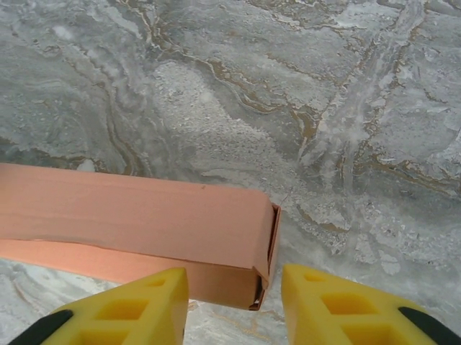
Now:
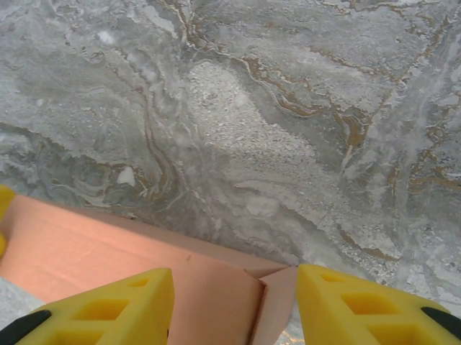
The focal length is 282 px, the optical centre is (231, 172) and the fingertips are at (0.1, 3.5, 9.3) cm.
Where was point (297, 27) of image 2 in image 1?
[256, 38]
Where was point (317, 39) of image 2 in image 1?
[273, 48]
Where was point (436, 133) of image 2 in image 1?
[371, 127]
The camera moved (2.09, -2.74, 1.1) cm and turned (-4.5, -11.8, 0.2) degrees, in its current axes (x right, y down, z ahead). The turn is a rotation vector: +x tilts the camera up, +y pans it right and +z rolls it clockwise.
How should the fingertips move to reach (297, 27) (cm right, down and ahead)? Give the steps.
Match in image 1: (256, 38)
Lens distortion: small
With the camera's turn undone = (256, 38) rotated by (4.5, 11.8, -0.2) degrees = (318, 3)
Disparity in y = 3 − 27 = -24 px
Pixels from centre = 3 − 172 = -169 px
Depth = (focal length × move down − pixels from centre × move ahead) ÷ disparity = (282 × (-2.74) − (-169) × 1.1) ÷ (-24) = (-772.68 − (-185.9)) ÷ (-24) = -586.78 ÷ (-24) = 24.4 cm
Right of the camera ≈ 5.8 cm
Down from the camera ≈ -12.7 cm
From the fingertips = (right, down, depth) − fingertips = (5.8, -12.7, 24.4) − (0.1, 3.5, 9.3) = (5.7, -16.2, 15.1) cm
Between the fingers? no
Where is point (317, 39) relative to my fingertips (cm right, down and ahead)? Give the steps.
Match in image 1: (273, 48)
Lens distortion: small
With the camera's turn undone = (273, 48) rotated by (4.5, 11.8, -0.2) degrees = (338, 12)
Disparity in y = 12 − 39 = -27 px
Pixels from centre = 12 − 172 = -160 px
Depth = (focal length × move down − pixels from centre × move ahead) ÷ disparity = (282 × (-2.74) − (-160) × 1.1) ÷ (-27) = (-772.68 − (-176)) ÷ (-27) = -596.68 ÷ (-27) = 22.1 cm
Right of the camera ≈ 6.8 cm
Down from the camera ≈ -10.6 cm
From the fingertips = (right, down, depth) − fingertips = (6.8, -10.6, 22.1) − (0.1, 3.5, 9.3) = (6.7, -14.1, 12.8) cm
Between the fingers? no
